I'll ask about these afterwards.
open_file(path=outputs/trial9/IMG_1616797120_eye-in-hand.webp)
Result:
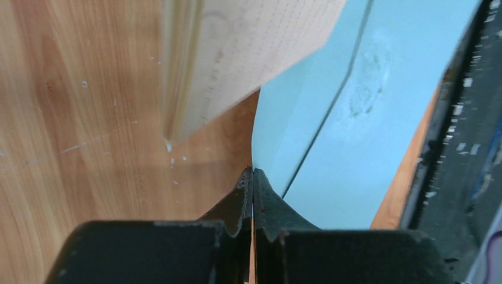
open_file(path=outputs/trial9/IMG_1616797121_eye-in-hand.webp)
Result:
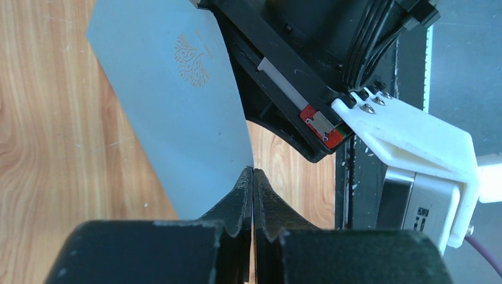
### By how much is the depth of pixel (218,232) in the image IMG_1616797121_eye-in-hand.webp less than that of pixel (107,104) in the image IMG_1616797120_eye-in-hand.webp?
0.105 m

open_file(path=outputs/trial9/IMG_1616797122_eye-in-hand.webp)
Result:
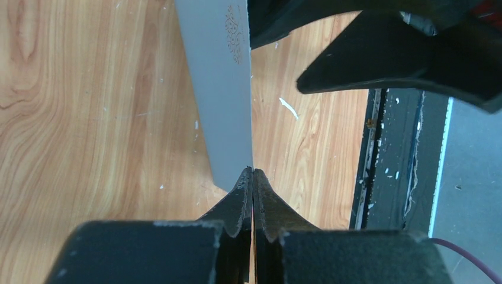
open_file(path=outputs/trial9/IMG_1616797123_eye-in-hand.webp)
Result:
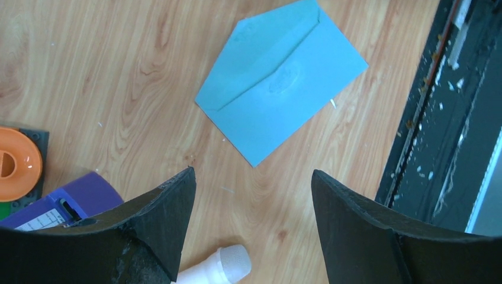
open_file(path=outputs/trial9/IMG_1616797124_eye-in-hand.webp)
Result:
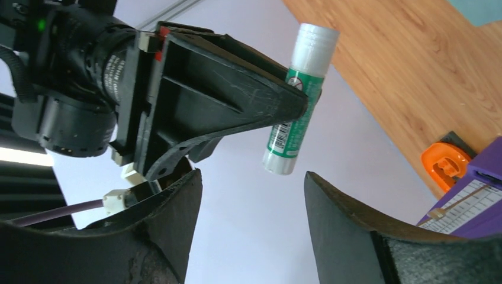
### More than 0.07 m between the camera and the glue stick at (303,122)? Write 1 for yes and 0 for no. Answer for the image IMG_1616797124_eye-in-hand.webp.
1

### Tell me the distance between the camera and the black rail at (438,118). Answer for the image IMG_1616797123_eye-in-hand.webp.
0.374 m

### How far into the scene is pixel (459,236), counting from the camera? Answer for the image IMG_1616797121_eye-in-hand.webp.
0.091 m

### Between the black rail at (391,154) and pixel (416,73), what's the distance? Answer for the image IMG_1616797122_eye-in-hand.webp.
0.239 m

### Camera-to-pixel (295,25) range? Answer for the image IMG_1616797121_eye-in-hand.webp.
0.106 m

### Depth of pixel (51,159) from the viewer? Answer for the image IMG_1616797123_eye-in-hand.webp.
0.356 m

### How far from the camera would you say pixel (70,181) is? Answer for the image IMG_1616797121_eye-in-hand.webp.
0.253 m

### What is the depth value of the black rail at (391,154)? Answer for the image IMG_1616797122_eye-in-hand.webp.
0.351 m

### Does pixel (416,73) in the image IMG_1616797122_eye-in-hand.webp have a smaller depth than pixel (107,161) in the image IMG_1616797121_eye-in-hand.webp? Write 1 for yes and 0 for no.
1

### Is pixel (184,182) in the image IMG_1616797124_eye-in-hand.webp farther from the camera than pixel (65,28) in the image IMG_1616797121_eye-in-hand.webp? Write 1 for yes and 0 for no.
0

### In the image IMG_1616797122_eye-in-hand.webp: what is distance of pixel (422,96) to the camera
0.362 m

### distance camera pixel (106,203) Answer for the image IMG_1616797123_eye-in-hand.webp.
0.332 m

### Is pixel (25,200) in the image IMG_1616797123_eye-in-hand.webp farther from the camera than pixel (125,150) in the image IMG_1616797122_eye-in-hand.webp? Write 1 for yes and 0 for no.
1

